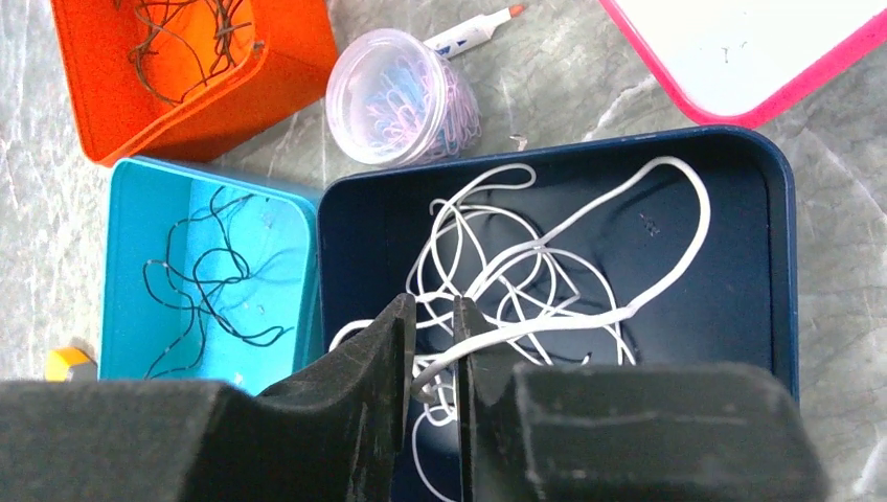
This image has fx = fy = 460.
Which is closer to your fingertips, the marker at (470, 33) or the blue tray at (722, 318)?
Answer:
the blue tray
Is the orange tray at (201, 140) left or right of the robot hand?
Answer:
left
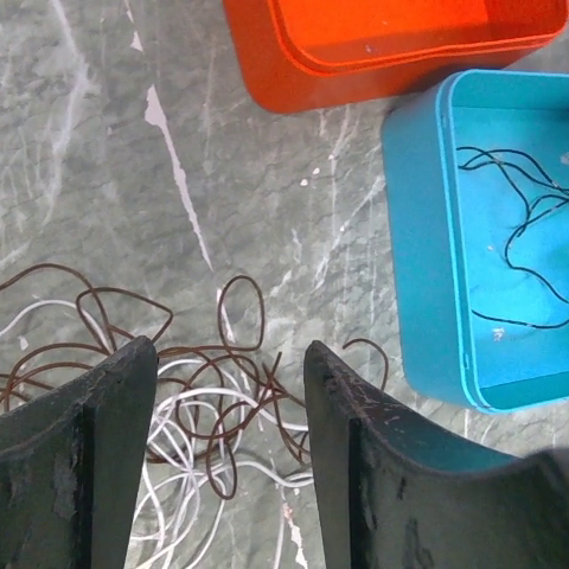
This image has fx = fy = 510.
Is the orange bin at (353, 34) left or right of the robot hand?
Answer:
right
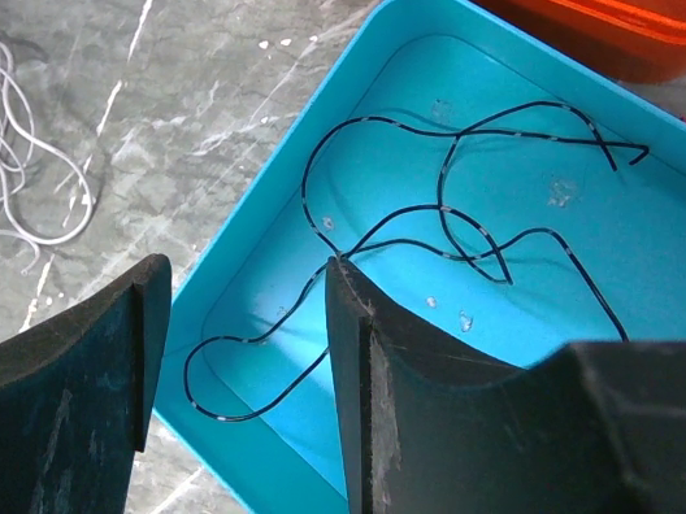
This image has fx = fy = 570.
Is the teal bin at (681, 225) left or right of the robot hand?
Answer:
right
